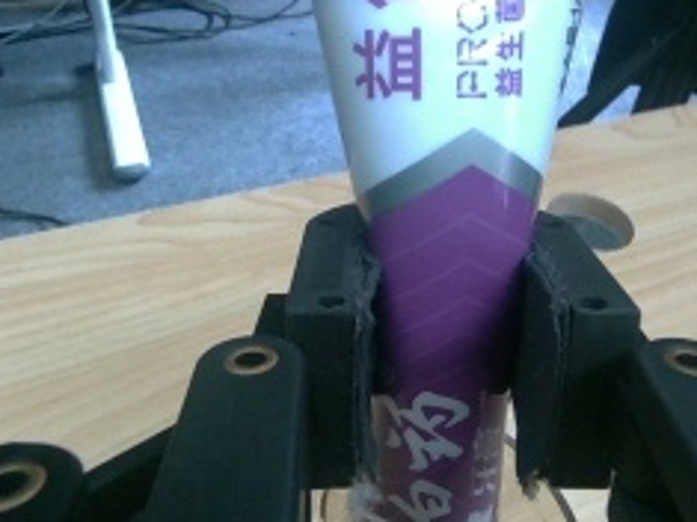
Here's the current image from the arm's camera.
Camera distance of pixel (155, 66) in centimeters?
about 159.2 centimetres
Between pixel (286, 22) and pixel (662, 161), which is further from where the shot was taken?
pixel (286, 22)
Give the pixel coordinates of a tube. (Use absent if it's out of view.)
(434, 182)
